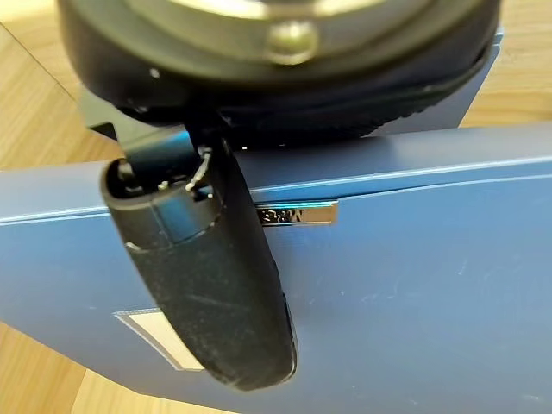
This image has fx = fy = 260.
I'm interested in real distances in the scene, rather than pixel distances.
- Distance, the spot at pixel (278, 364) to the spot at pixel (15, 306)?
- Looks like 12.7 centimeters.
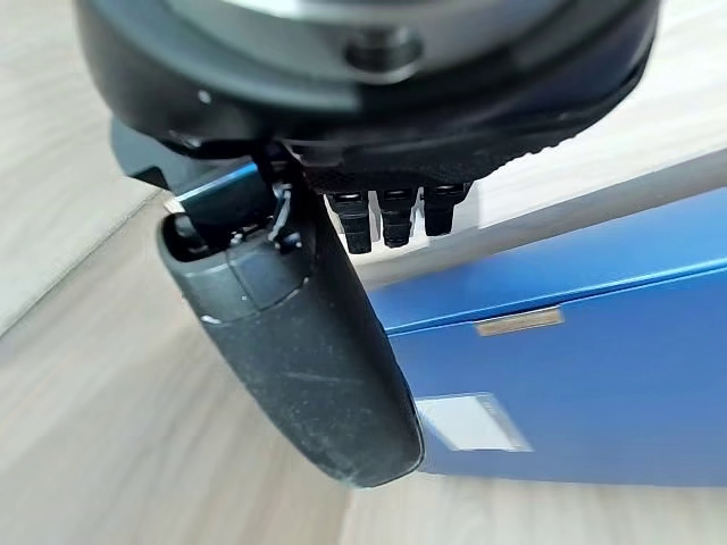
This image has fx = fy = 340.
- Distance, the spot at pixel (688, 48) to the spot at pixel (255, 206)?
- Looks like 18.7 centimeters.
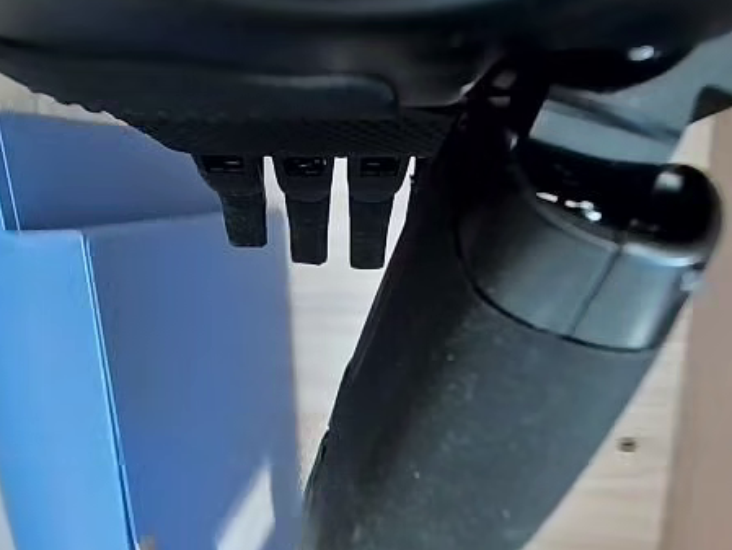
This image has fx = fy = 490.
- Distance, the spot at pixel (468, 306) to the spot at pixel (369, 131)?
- Looks like 3.3 centimeters.
